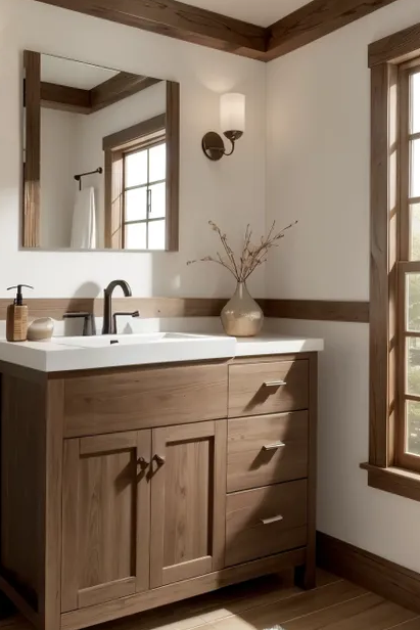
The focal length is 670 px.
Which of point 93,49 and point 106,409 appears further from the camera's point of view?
point 93,49

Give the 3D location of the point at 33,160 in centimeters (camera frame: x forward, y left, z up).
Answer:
(254, 67, 59)

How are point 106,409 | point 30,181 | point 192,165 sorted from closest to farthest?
point 106,409, point 30,181, point 192,165

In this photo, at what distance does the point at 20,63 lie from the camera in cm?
251

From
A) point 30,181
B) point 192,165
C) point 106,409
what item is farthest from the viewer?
point 192,165

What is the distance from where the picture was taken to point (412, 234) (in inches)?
102

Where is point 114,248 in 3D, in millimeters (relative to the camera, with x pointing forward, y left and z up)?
(2739, 389, 274)

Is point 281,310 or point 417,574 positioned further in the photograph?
point 281,310

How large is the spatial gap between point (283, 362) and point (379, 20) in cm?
138

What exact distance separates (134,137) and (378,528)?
187 centimetres

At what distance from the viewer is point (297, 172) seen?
3.06m

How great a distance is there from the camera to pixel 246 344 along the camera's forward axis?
2.47 meters

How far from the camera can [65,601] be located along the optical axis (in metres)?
2.08

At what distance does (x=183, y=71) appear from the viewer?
2.95 m

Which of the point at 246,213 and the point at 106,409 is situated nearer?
the point at 106,409

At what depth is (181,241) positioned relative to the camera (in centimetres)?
297

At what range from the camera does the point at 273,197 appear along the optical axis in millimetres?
3206

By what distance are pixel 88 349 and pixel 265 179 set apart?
5.08 ft

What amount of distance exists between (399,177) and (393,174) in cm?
3

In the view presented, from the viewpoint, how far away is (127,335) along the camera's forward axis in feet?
8.70

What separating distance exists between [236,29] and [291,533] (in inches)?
85.0

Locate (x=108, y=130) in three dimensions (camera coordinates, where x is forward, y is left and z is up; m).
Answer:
(2.71, 0.41, 0.75)

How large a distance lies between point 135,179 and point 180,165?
0.26 metres
